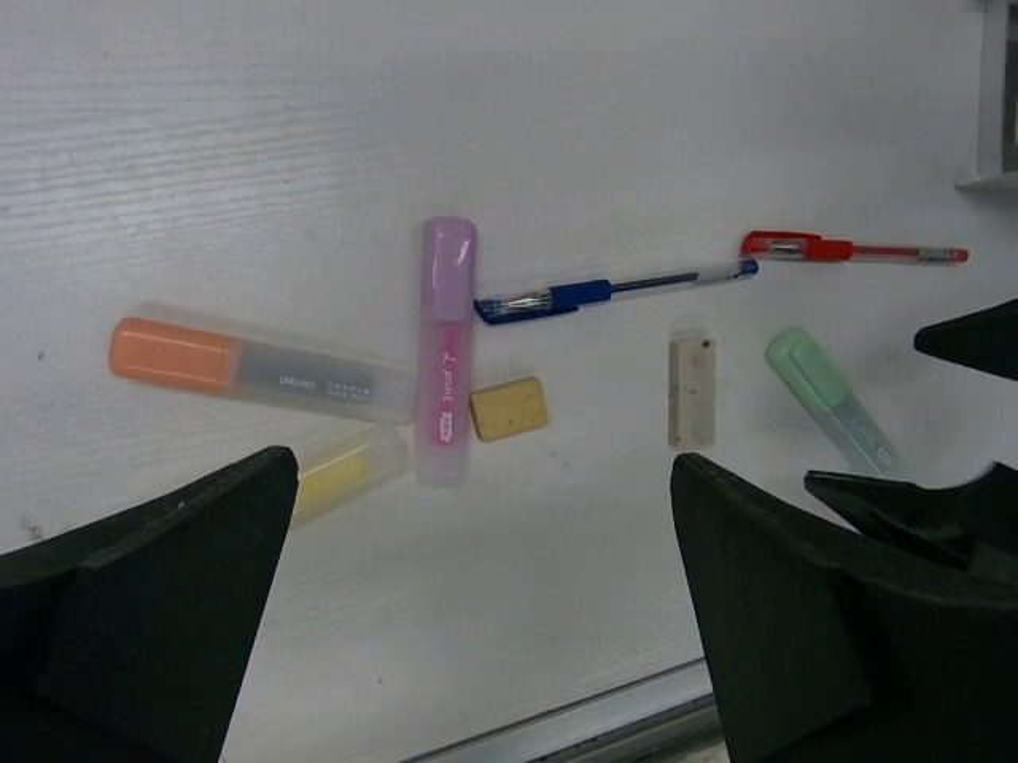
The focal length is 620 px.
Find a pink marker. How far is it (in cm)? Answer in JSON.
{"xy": [450, 237], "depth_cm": 27.2}
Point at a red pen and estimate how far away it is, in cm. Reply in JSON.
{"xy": [765, 245], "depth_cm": 31.4}
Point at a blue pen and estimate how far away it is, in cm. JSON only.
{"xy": [557, 301], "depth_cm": 28.5}
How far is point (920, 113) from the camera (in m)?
0.342
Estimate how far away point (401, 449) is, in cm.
27.6
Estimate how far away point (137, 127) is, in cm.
24.1
